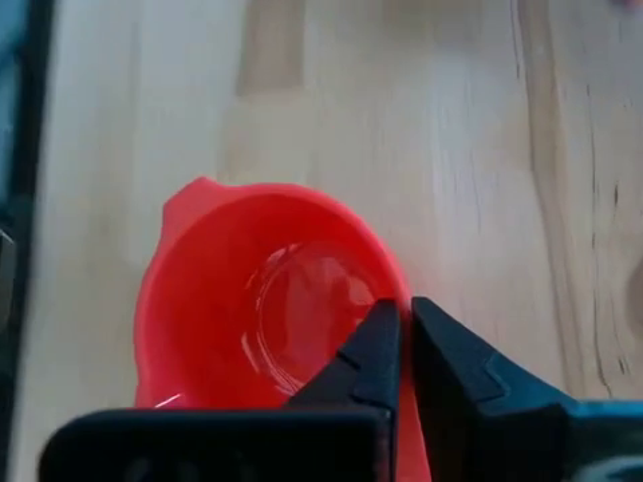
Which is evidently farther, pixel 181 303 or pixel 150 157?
pixel 150 157

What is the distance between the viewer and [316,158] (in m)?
0.17

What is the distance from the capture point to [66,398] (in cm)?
19.5

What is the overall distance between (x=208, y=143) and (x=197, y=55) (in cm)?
4.4

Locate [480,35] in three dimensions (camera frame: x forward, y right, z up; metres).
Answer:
(0.157, 0.060, 0.077)

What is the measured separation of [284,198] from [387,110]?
6.7 cm

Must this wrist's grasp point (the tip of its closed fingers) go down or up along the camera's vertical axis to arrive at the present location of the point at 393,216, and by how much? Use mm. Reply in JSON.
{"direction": "up", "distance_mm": 28}

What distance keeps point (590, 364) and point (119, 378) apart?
7.03 inches

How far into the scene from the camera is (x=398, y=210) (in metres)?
0.16

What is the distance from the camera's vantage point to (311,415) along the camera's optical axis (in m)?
0.03

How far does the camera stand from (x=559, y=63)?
14.6 cm

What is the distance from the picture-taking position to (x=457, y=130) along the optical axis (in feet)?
0.51

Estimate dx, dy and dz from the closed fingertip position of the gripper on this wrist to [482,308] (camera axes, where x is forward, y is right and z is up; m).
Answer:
(0.035, 0.033, -0.004)

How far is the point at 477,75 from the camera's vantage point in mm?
155

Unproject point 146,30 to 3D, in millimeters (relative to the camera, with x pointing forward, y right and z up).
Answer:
(213, -82, 100)

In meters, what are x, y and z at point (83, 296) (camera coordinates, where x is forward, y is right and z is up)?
(0.200, -0.104, -0.024)

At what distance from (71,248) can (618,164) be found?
0.23 metres

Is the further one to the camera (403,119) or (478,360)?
(403,119)

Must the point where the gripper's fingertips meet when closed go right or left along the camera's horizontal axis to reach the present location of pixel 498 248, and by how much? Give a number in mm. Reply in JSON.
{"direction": "right", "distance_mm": 40}

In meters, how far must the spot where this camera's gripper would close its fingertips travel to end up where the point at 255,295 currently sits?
0.06

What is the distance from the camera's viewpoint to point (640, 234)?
0.422 feet

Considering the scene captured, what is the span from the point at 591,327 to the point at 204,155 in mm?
162

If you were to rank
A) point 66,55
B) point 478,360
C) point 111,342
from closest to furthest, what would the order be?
point 478,360, point 111,342, point 66,55

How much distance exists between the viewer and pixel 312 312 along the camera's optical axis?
0.457ft

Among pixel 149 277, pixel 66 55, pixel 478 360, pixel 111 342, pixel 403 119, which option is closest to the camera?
pixel 478 360

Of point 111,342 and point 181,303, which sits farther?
point 111,342

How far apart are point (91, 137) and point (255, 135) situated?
3.38 inches
